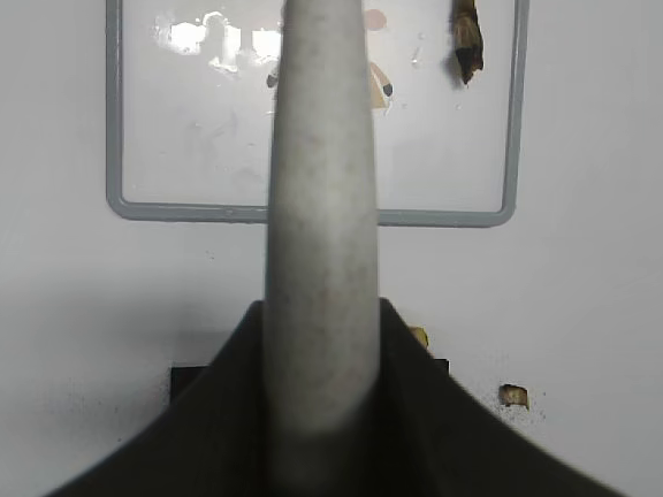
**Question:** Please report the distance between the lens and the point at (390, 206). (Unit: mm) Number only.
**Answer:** 313

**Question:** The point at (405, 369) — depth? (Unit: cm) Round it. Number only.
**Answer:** 9

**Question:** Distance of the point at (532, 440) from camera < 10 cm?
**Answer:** no

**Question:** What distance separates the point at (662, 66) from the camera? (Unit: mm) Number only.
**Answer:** 329

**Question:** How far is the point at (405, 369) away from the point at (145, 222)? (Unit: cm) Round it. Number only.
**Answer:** 24

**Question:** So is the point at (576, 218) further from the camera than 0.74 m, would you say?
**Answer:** no

